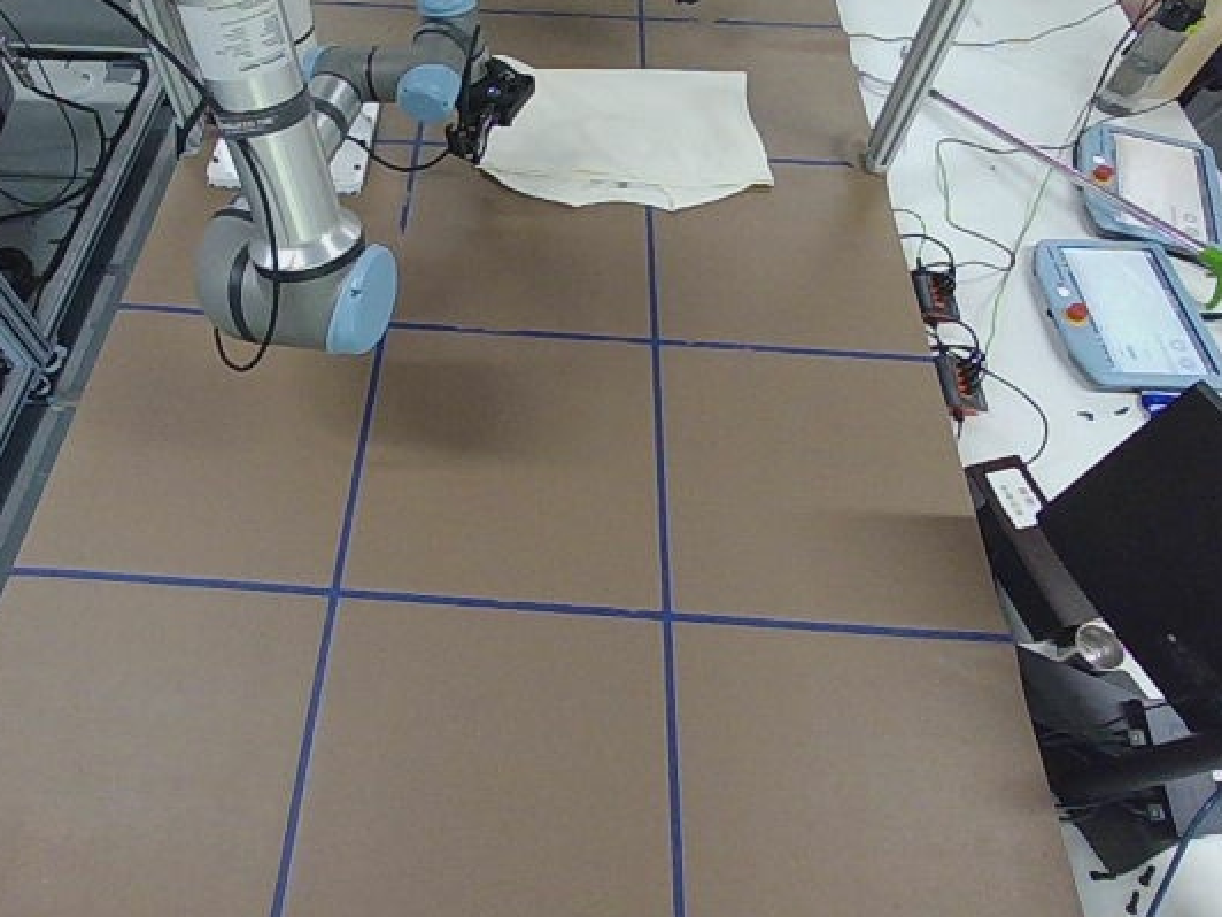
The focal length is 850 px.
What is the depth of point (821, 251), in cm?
134.2
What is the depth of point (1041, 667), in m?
1.037
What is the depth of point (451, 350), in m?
1.226
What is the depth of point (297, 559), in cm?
104.6
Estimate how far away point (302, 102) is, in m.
0.755
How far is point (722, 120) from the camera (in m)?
1.492
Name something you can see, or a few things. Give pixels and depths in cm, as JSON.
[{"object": "steel cup", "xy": [1099, 644], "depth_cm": 106.5}, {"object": "black orange connector module", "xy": [936, 286], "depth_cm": 137.9}, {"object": "green tipped grabber stick", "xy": [1218, 263], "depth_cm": 134.9}, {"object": "black labelled box", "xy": [1043, 596], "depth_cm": 107.4}, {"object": "black monitor", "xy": [1147, 532], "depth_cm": 86.5}]
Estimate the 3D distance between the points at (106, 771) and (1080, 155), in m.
1.851
